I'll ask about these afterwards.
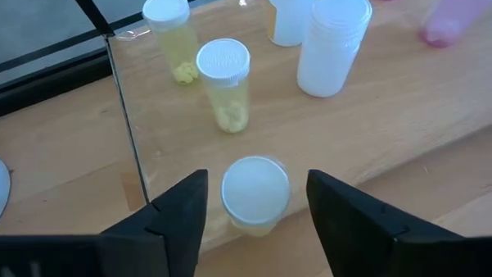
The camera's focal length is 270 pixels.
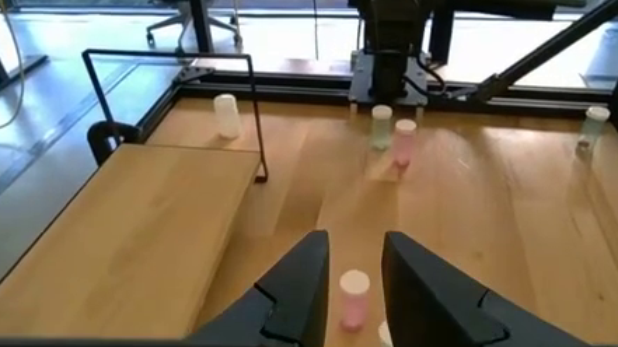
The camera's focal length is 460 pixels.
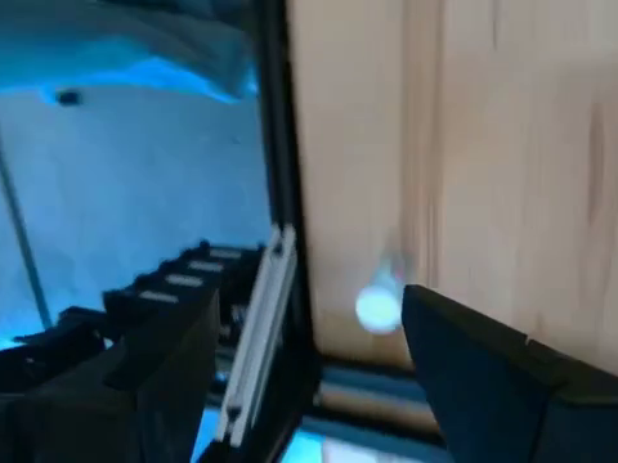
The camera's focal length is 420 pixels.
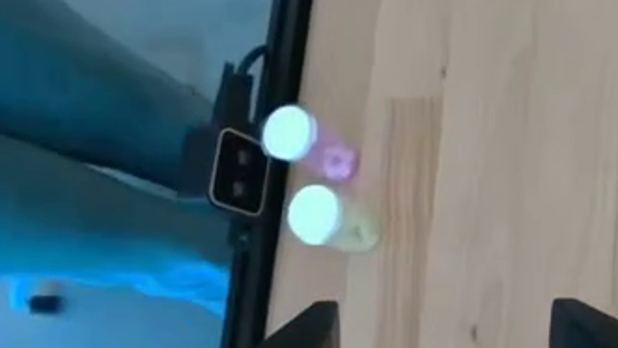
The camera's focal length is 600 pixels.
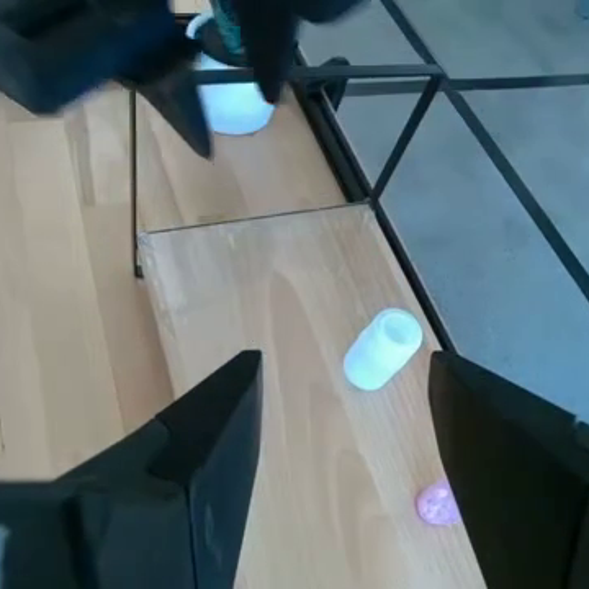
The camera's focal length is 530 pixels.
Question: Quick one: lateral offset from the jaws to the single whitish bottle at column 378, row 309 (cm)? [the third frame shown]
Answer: That's 4.7 centimetres to the right.

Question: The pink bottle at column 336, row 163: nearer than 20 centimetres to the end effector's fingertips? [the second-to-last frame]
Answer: no

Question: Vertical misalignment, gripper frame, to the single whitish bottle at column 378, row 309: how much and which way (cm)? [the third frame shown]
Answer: Estimate: 7.7 centimetres down.

